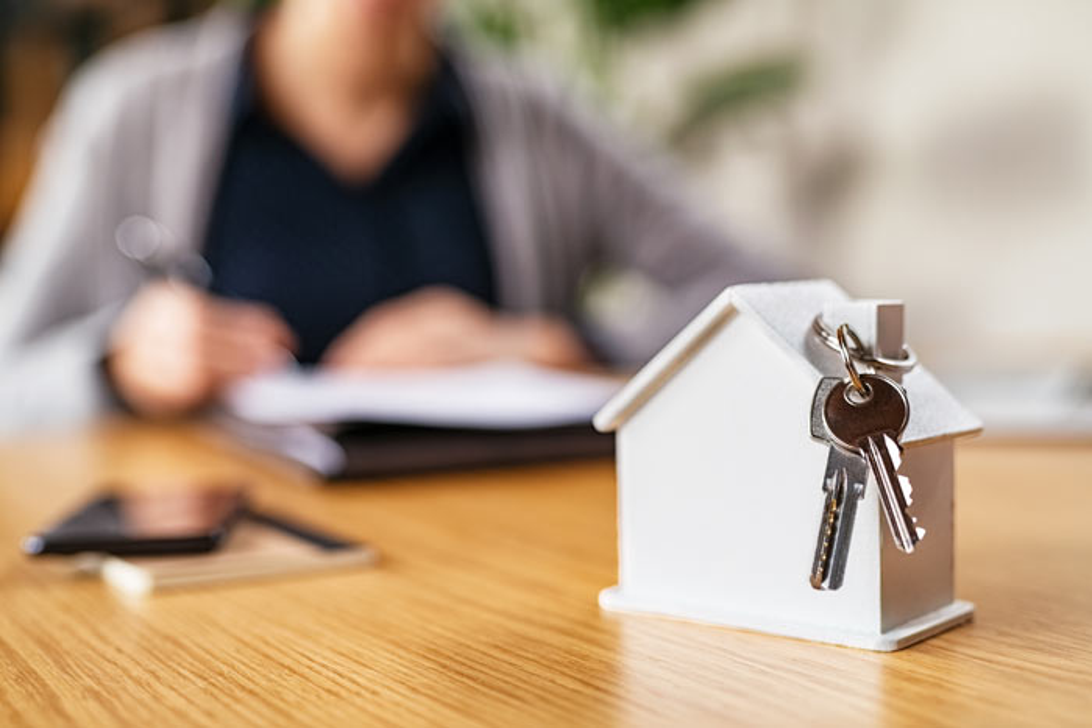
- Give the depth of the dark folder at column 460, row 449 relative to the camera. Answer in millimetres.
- Its depth is about 984 mm.
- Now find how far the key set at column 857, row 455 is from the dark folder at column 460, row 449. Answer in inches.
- I'd say 17 in.
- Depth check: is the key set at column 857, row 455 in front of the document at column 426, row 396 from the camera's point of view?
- yep
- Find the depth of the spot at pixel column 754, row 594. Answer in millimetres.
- It's about 621 mm away.
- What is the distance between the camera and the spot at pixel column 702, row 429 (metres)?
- Close to 0.63 m.
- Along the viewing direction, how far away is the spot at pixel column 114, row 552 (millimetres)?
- Maybe 718 mm.
